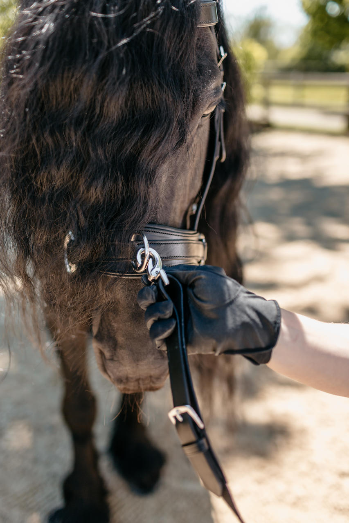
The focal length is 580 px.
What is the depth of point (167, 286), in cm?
71.4
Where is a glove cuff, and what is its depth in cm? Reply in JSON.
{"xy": [268, 330], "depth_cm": 68.0}
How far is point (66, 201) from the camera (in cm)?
68.4
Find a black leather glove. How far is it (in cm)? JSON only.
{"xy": [215, 315], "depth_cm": 68.1}
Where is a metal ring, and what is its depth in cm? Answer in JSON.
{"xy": [139, 255], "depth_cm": 72.5}
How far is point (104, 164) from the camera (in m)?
0.67
